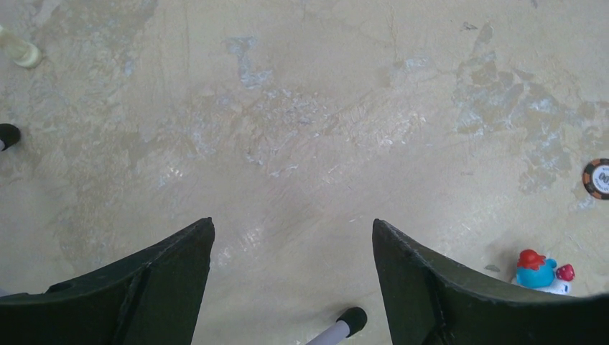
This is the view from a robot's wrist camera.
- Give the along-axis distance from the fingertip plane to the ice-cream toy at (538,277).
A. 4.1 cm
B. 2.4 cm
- B.
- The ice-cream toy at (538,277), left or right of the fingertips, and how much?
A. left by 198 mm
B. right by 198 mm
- B.
